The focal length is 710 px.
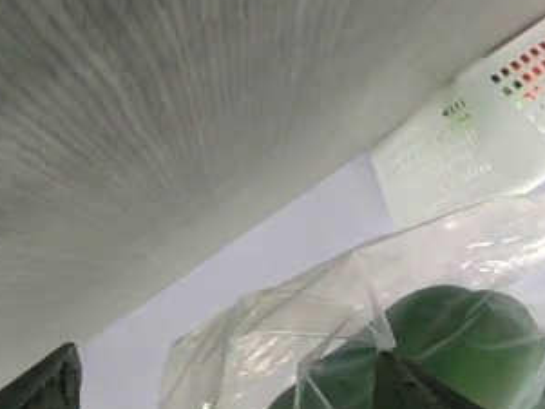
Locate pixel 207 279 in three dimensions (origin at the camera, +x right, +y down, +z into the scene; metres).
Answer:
(-0.078, 0.090, 0.841)

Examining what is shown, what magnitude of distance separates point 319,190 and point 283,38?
0.716 m

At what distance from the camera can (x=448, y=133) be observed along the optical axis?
0.642 meters

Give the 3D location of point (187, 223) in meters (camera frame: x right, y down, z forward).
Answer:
(-0.042, 0.010, 0.352)

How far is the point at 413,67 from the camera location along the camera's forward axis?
35.7 cm

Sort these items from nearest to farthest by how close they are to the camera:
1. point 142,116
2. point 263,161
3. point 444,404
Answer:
point 444,404 < point 142,116 < point 263,161

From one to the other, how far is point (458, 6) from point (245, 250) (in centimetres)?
60.0

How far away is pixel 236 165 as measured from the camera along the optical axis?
0.271 metres

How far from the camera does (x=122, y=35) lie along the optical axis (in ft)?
0.302

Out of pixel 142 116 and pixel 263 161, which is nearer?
pixel 142 116

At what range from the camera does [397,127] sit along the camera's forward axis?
0.746 meters

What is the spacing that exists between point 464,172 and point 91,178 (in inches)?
20.67

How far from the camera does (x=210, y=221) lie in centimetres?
42.4

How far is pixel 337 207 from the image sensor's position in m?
0.863

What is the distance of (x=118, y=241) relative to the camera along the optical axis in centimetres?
26.0

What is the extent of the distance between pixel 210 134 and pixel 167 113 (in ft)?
0.160

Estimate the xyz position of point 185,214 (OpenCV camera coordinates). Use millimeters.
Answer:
(-39, 5, 316)

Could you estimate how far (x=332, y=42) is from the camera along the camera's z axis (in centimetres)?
18.0

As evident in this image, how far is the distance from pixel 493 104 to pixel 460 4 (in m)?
0.324

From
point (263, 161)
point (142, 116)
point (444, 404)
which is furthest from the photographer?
point (263, 161)

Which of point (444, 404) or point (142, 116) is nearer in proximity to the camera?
point (444, 404)

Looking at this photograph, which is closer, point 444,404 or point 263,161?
point 444,404

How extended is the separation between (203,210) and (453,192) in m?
0.372
